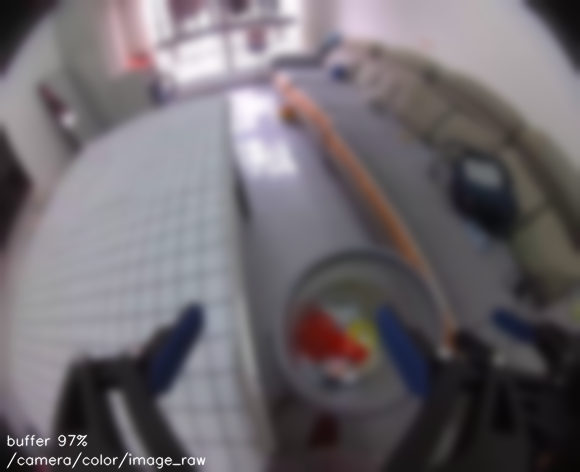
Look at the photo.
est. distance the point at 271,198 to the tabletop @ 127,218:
1103 millimeters
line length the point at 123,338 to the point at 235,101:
3147 millimeters
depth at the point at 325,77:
1748 millimeters
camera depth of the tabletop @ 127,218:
377 millimeters
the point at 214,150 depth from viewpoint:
483 millimeters
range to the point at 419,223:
706 millimeters
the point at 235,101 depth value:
2542 millimeters
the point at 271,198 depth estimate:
1433 millimeters
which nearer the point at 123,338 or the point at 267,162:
the point at 123,338
